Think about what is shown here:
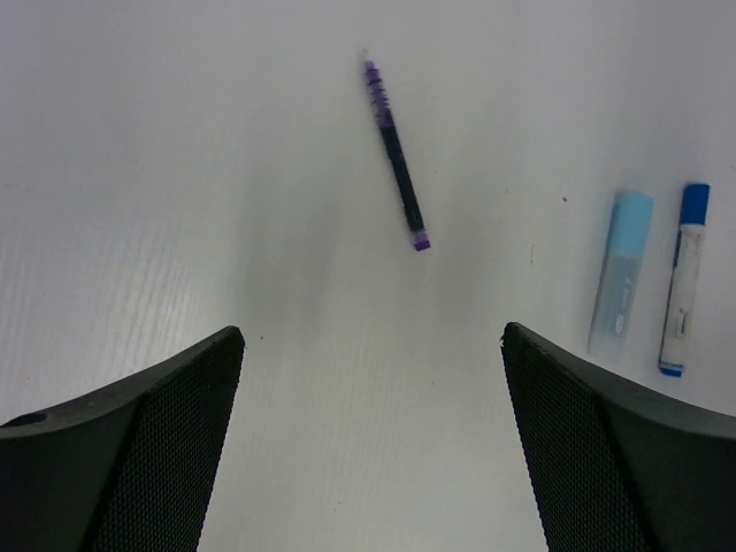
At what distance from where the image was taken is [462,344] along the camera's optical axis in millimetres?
291

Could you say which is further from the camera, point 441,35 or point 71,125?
point 441,35

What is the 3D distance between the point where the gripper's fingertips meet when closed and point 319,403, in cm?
13.3

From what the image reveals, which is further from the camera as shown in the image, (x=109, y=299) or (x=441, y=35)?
(x=441, y=35)

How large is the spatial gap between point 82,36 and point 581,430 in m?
0.28

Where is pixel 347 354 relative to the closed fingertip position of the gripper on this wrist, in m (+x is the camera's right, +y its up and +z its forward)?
(-0.014, -0.027, 0.121)

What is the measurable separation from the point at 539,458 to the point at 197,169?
217 mm

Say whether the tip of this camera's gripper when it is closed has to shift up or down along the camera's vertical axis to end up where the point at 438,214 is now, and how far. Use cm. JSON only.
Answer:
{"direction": "up", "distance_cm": 5.8}

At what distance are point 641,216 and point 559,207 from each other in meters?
0.06

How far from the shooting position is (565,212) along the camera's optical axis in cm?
30.9

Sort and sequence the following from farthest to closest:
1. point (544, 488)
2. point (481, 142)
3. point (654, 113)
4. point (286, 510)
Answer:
point (654, 113) → point (481, 142) → point (286, 510) → point (544, 488)

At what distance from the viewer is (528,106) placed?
0.30 metres

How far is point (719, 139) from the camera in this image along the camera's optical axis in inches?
13.62

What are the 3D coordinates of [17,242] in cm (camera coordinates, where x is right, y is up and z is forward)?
(-17.8, 1.8, 22.3)

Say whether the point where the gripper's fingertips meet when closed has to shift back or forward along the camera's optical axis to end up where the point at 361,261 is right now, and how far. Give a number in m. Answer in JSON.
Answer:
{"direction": "forward", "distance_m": 0.122}

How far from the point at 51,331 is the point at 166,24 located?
0.563 feet

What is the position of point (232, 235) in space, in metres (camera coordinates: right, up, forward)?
(-0.079, 0.024, 0.250)

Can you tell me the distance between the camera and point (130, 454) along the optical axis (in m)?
0.08

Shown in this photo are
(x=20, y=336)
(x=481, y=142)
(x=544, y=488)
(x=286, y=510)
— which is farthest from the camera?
(x=481, y=142)

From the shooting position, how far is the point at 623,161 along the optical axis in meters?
0.32

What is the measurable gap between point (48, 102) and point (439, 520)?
1.074 ft

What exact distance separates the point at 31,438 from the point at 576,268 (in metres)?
0.32

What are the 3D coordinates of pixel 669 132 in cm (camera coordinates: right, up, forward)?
(22.0, 10.8, 33.3)

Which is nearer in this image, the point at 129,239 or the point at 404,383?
the point at 129,239

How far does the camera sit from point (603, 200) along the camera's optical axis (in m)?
0.32

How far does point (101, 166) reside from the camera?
0.23 meters

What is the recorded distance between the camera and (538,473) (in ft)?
0.38
